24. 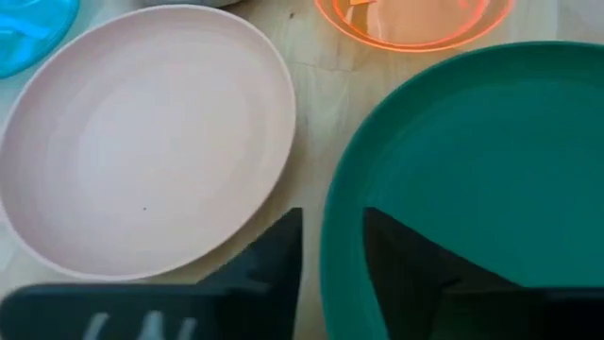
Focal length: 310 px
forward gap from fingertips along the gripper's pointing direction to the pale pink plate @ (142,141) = 5.0 inches.
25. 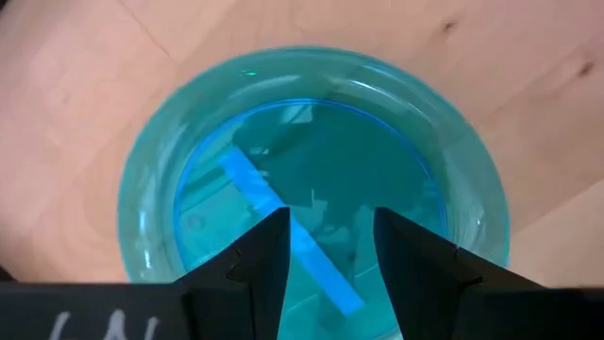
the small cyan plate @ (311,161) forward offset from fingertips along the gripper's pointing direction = 0.9 inches.
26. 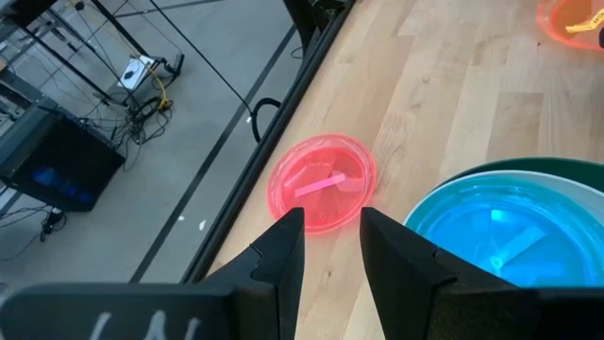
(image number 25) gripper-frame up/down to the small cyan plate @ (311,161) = Up: 0.7 inches.
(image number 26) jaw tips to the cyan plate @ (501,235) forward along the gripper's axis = 6.0 inches.
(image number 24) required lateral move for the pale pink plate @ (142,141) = Left.
